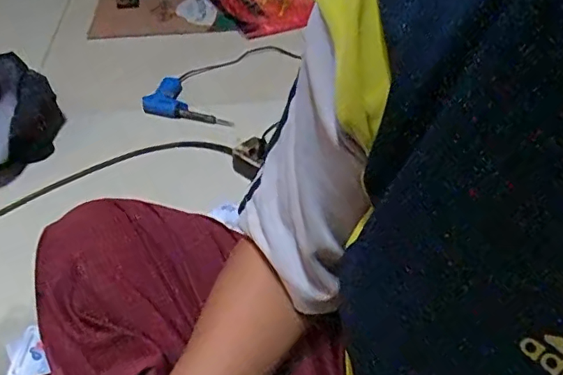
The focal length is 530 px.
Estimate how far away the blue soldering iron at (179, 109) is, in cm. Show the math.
Edge pixels: (143, 110), (231, 122)
Physical size across the line of sight ≈ 16.5 cm
Size in the image = √((231 - 143)² + (122 - 110)²) = 89 px
Depth = focal length · physical size / size in the image = 530 · 16.5 / 89 = 98.3 cm
